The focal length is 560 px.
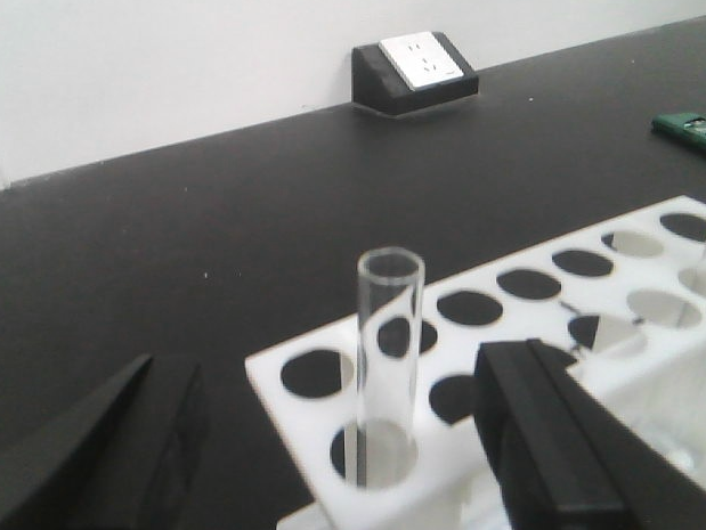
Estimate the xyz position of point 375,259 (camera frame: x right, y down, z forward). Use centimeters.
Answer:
(0.5, -0.1, 13.3)

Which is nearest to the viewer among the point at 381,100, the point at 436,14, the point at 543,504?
the point at 543,504

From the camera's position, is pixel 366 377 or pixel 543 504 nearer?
pixel 543 504

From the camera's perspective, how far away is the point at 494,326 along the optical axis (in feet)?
0.64

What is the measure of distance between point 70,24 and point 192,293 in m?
0.33

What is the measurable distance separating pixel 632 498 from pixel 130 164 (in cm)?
59.1

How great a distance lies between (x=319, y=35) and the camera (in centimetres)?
68.0

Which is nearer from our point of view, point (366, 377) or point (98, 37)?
point (366, 377)

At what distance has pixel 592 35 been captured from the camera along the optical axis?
3.220ft

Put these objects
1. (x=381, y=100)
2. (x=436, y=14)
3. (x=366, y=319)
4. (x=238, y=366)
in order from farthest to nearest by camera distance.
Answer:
(x=436, y=14) → (x=381, y=100) → (x=238, y=366) → (x=366, y=319)

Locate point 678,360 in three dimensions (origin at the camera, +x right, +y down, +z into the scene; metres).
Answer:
(0.103, 0.030, 0.184)

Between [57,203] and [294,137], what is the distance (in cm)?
25.7

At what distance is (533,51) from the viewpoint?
2.993ft

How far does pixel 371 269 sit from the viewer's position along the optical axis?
0.441 ft

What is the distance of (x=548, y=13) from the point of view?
2.929 feet

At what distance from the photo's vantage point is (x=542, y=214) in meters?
0.47

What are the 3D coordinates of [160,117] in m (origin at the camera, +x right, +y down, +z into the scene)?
(-0.212, -0.162, 0.611)

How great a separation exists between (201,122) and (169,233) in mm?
230

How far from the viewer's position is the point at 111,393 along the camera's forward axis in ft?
0.31

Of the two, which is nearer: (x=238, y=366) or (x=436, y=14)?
(x=238, y=366)

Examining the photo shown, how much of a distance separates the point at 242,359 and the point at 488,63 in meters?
0.71

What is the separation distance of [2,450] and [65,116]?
15.22 inches

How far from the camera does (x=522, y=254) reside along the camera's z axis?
230mm
